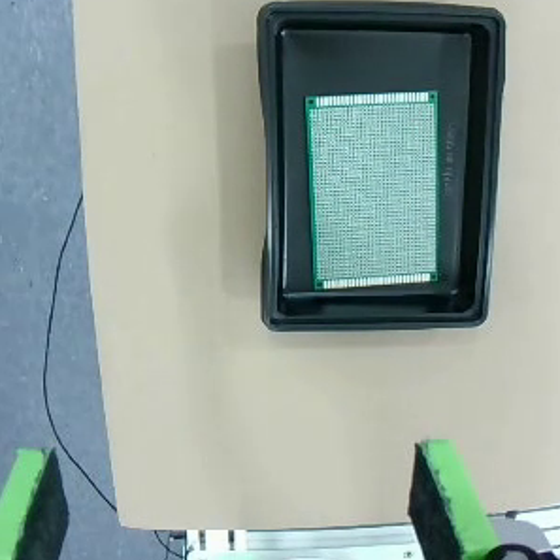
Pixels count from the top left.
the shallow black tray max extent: 0.189 meters
